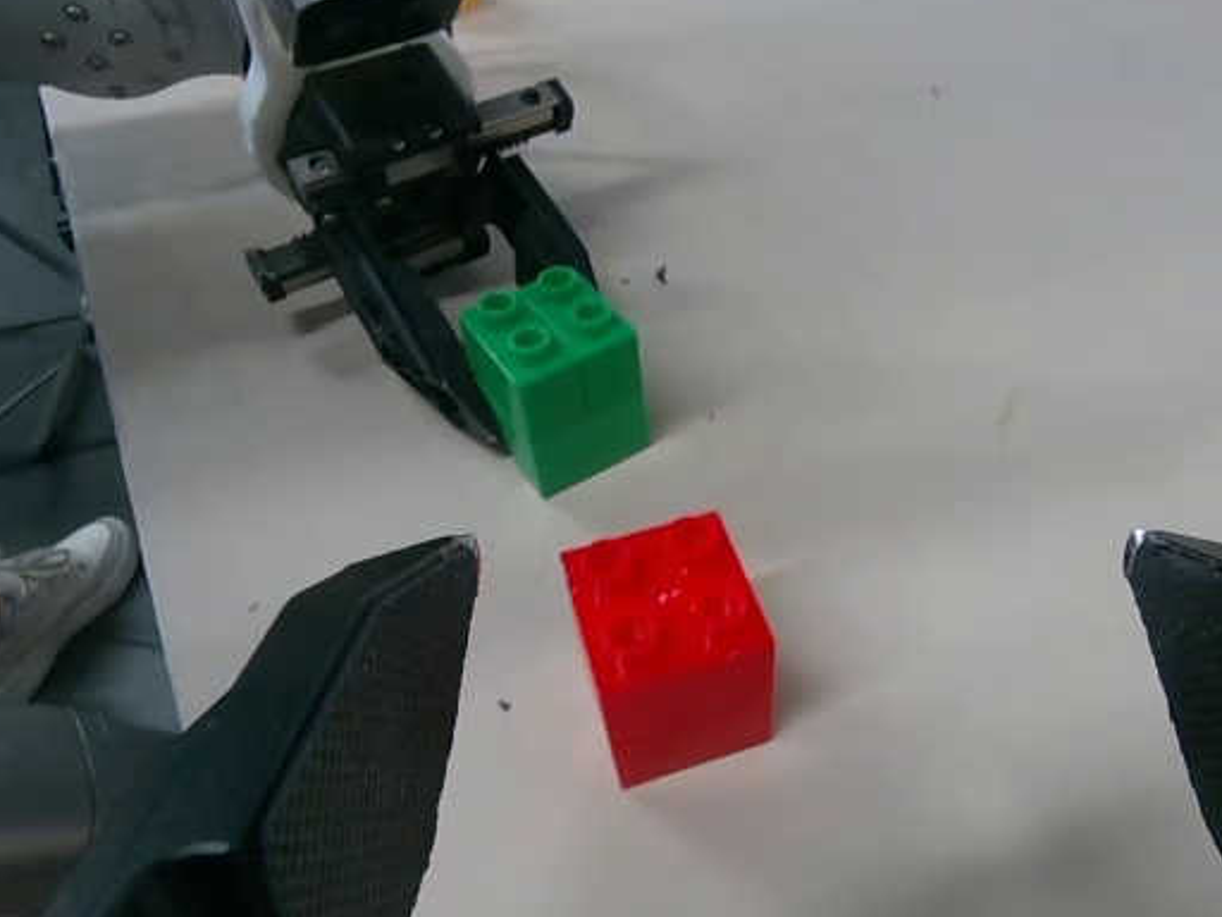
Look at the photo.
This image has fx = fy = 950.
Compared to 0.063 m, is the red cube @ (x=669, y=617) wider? nope
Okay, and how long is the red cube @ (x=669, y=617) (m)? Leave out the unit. 0.043
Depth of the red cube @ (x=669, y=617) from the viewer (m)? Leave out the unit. 0.164
